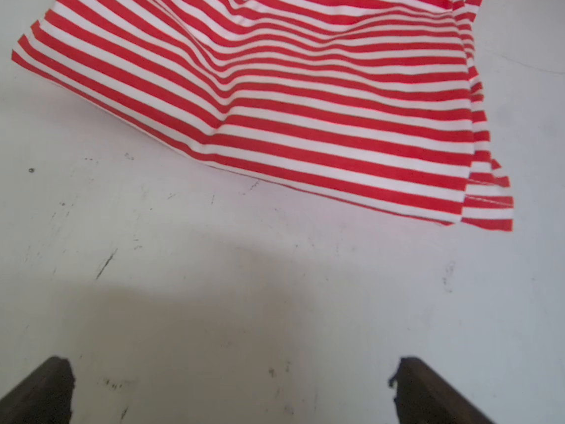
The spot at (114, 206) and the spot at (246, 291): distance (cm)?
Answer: Roughly 7 centimetres.
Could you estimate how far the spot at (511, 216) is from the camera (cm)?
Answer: 16 centimetres.
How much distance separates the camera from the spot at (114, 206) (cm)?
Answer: Around 15 centimetres.
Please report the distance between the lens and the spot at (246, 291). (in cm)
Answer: 15 centimetres from the camera.
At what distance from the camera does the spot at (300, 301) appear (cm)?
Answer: Roughly 15 centimetres from the viewpoint.
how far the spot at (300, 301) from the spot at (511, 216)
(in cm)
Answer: Best guess: 10 centimetres.
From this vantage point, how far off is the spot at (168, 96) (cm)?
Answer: Depth: 14 centimetres.
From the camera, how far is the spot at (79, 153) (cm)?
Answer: Its depth is about 16 centimetres.
